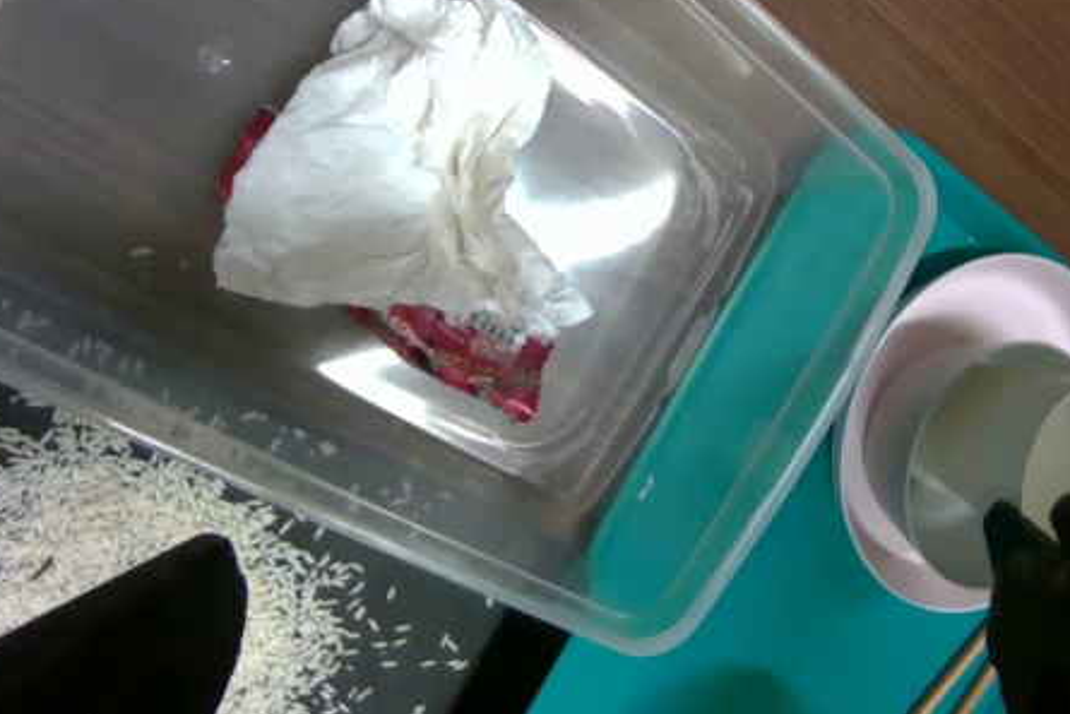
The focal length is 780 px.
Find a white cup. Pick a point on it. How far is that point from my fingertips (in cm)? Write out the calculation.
Where the fingertips would meet: pixel (612, 579), depth ~ 9.5 cm
White cup: pixel (1037, 433), depth ~ 30.5 cm
Ahead = object depth - fingertip depth = 30.5 - 9.5 = 21.0 cm
Right of the fingertips ~ 16.5 cm
Down from the fingertips ~ 1.8 cm
Straight-line distance = sqrt(ahead**2 + right**2 + down**2) = sqrt(21.0**2 + 16.5**2 + 1.8**2) = 26.8 cm
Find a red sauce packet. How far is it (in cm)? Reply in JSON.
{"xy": [482, 359], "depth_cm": 27.9}
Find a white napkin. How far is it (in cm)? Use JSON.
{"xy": [369, 224], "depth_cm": 25.5}
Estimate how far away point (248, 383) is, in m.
0.291
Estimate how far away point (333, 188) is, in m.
0.248
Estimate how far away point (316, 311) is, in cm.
29.5
